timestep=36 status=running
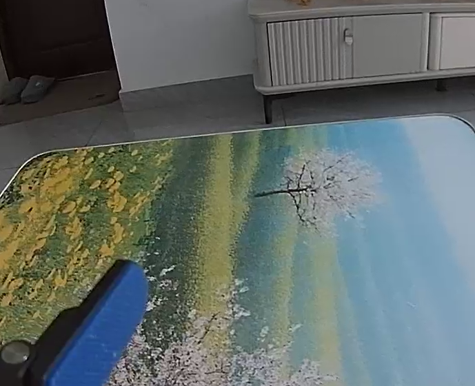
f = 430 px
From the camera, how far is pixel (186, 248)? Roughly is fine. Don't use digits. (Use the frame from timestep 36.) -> thirty-six centimetres
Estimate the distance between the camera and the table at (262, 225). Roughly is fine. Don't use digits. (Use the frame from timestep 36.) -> thirty-seven centimetres
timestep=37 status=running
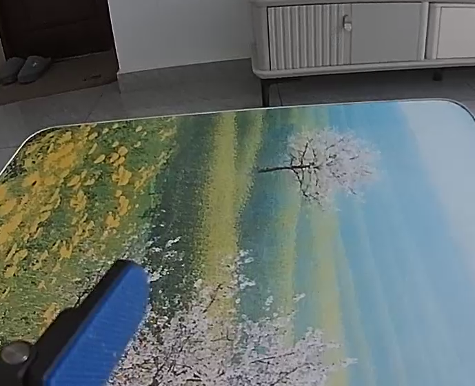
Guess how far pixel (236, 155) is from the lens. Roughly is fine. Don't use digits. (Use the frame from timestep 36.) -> forty-seven centimetres
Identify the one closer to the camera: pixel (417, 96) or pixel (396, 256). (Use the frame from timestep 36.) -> pixel (396, 256)
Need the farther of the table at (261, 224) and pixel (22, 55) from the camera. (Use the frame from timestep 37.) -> pixel (22, 55)
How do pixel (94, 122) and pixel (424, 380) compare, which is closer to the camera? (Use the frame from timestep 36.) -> pixel (424, 380)
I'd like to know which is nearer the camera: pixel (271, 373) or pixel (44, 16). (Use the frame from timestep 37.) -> pixel (271, 373)
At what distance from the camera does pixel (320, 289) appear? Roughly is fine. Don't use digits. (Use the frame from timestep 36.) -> thirty centimetres
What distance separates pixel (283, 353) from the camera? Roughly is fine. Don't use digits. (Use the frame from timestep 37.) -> twenty-six centimetres
